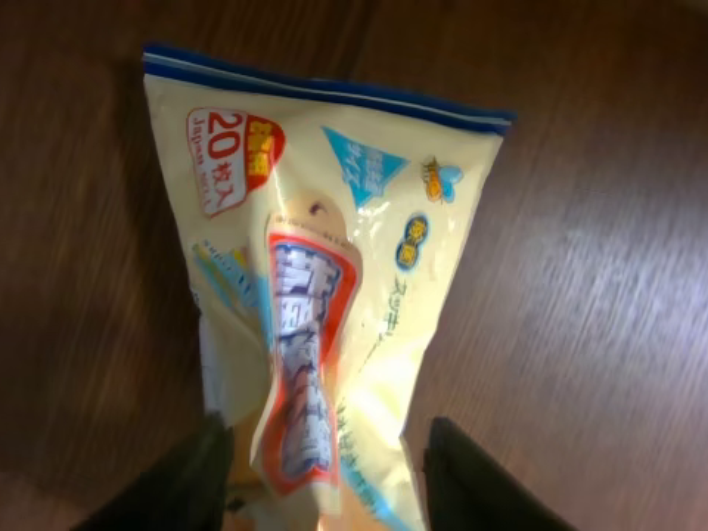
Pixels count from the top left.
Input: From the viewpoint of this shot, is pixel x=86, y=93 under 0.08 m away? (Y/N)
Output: N
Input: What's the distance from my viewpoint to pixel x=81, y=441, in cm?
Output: 19.0 cm
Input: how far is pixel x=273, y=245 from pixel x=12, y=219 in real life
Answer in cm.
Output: 11.8 cm
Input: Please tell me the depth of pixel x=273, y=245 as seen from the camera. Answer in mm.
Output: 144 mm
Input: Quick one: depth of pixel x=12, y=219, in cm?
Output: 18.1 cm
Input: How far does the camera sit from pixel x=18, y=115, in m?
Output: 0.179 m
